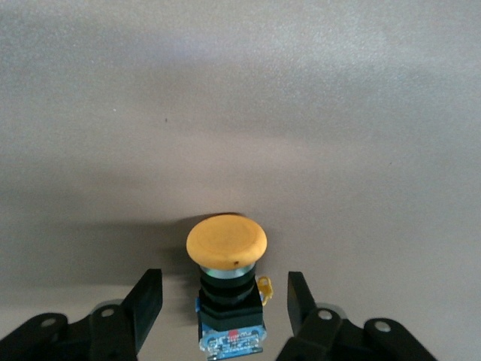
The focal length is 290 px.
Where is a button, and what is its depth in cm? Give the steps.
Pixel: (225, 245)
Endpoints: (186, 242), (267, 242)
Span in pixels = 267 − 186 = 81 px
Physical span ≈ 3.8 cm
Distance from the camera = focal length × physical span ÷ span in pixels = 290 × 3.8 ÷ 81 = 13.6 cm
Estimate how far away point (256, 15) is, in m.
0.122
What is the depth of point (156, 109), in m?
0.130
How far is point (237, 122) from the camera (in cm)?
13.9
